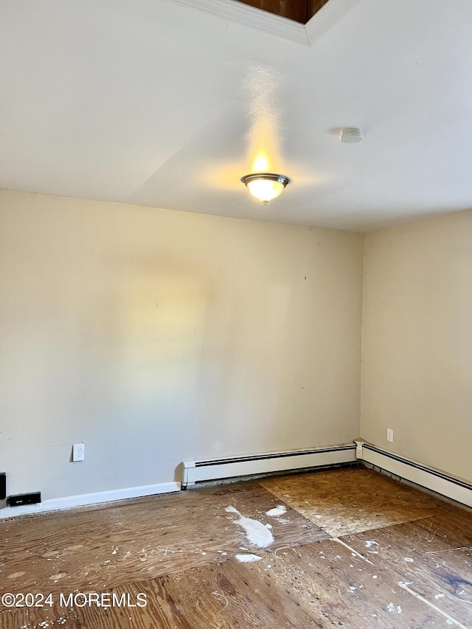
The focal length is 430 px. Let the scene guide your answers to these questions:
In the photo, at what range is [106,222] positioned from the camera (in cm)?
323

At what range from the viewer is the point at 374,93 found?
154cm

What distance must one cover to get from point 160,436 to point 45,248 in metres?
1.65

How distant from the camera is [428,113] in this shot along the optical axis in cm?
169

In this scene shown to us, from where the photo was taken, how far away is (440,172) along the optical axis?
2.40 meters

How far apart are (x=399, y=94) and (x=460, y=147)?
0.67m

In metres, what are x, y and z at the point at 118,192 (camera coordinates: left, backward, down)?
(0.80, -2.95, -0.83)

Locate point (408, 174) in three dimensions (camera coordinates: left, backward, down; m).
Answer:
(-0.97, -2.44, -0.79)

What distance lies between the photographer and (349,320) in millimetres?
4152

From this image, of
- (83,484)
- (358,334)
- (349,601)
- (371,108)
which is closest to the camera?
(371,108)

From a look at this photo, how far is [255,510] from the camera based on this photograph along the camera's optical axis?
3082 mm

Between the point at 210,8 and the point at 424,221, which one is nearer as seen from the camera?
the point at 210,8

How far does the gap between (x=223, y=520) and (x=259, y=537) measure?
32 centimetres

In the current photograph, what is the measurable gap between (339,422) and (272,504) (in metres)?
1.21

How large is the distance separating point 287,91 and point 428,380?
8.93 feet

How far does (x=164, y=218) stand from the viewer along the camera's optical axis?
11.2 feet

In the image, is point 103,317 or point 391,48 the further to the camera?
point 103,317

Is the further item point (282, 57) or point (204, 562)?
point (204, 562)

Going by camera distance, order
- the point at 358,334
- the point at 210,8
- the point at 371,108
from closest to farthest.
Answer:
the point at 210,8 < the point at 371,108 < the point at 358,334

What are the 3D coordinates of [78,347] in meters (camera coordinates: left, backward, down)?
(1.15, -3.16, 0.24)

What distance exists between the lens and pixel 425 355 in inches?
139

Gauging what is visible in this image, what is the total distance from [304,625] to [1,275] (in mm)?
2730

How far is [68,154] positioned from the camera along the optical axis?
88.5 inches
